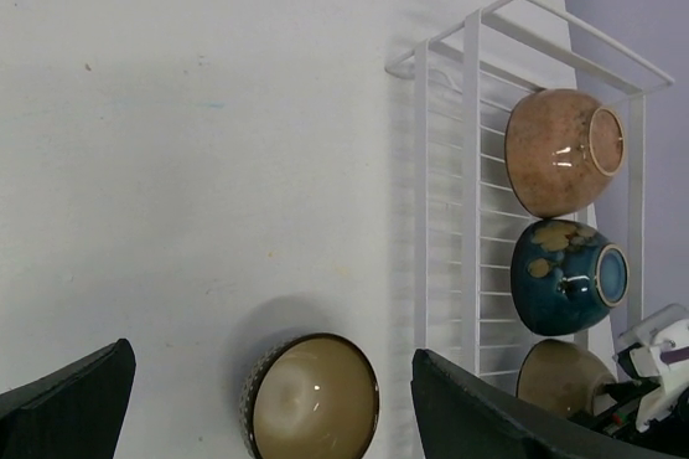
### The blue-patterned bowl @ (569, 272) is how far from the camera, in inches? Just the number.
17.6

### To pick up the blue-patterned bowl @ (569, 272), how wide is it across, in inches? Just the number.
4.4

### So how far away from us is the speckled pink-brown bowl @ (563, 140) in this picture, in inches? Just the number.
17.5

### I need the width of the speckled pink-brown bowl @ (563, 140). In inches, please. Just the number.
4.6

